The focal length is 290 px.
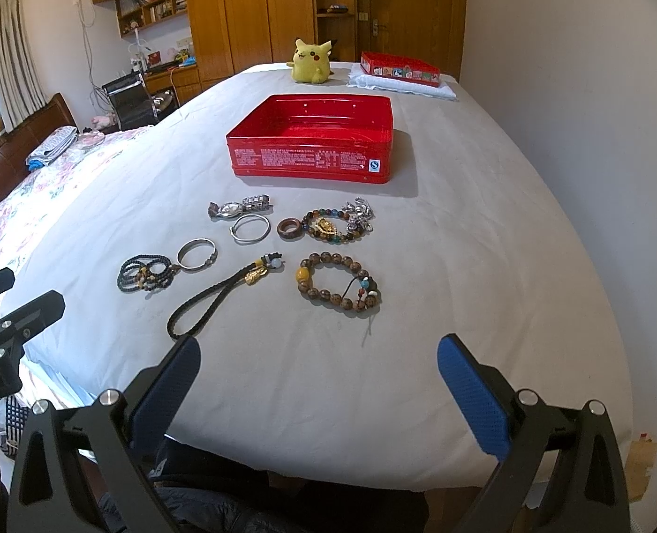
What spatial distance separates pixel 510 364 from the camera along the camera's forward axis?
0.738ft

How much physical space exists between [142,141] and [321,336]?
2.297 feet

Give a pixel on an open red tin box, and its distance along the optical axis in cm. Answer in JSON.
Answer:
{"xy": [311, 143], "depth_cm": 37.2}

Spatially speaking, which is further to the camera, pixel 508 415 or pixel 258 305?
pixel 258 305

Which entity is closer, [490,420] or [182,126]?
[490,420]

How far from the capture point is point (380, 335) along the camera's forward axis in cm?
25.1

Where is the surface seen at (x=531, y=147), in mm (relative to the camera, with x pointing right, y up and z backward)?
(1083, 620, -1155)

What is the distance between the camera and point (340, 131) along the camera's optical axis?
531 mm

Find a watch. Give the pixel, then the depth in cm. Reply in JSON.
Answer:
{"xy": [238, 206], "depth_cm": 36.5}

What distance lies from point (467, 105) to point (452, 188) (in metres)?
0.558

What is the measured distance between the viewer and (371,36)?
2081mm

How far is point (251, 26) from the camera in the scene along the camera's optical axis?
5.475 feet

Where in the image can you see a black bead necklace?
(145, 273)

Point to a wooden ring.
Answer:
(290,228)

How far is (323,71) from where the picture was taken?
0.776m

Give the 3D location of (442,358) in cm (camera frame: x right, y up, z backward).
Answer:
(4.6, -3.7, -10.6)

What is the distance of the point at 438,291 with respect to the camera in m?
0.281

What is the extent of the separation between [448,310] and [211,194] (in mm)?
355

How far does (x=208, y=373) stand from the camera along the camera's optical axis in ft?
0.743

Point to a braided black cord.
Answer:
[215, 300]

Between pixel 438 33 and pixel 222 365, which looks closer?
pixel 222 365

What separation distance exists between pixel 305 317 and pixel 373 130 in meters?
0.436

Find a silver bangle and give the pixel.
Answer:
(196, 253)
